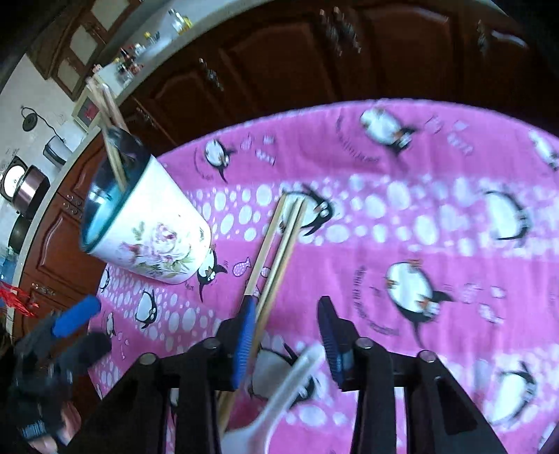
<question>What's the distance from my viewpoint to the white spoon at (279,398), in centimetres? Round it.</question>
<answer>12 centimetres</answer>
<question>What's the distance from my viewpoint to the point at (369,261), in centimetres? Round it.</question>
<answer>15 centimetres</answer>
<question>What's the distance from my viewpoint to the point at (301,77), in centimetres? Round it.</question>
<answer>48 centimetres</answer>
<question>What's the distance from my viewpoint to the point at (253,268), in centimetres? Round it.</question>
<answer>18 centimetres</answer>
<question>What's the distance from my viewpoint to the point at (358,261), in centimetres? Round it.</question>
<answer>15 centimetres</answer>
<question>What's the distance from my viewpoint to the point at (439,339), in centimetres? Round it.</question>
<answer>10 centimetres</answer>
